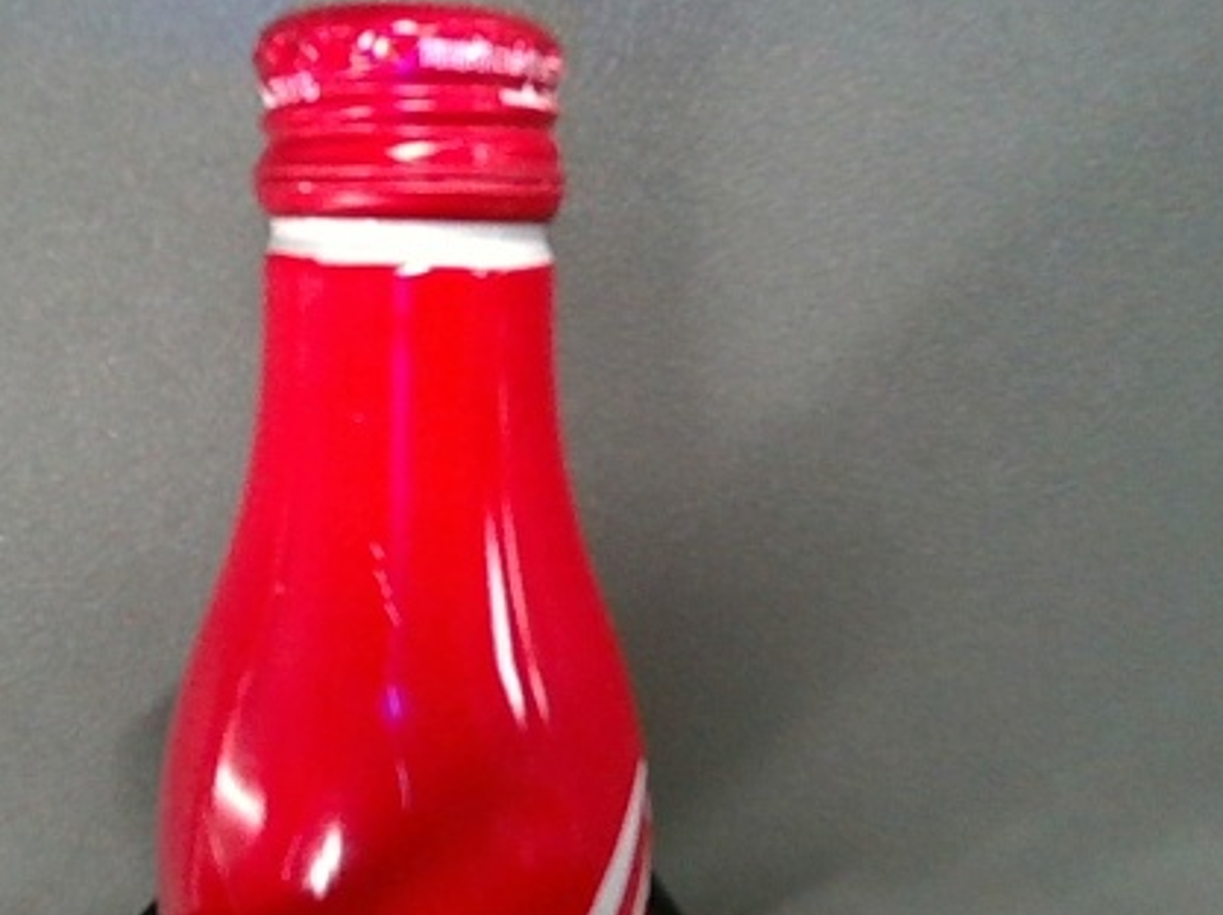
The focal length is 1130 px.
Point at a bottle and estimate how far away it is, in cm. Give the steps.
Pixel: (400, 802)
Edges: (209, 607), (602, 607)
Size in pixels = 602 - 209 = 393 px
Actual size: about 3.8 cm
Depth = focal length * actual size / size in pixels = 1130 * 3.8 / 393 = 10.9 cm
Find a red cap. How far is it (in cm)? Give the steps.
Pixel: (409, 109)
Edges: (268, 111), (555, 111)
Size in pixels = 555 - 268 = 287 px
Actual size: about 2.6 cm
Depth = focal length * actual size / size in pixels = 1130 * 2.6 / 287 = 10.2 cm
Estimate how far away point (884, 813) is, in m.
0.148
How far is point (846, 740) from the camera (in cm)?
14.5
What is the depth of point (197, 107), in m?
0.126
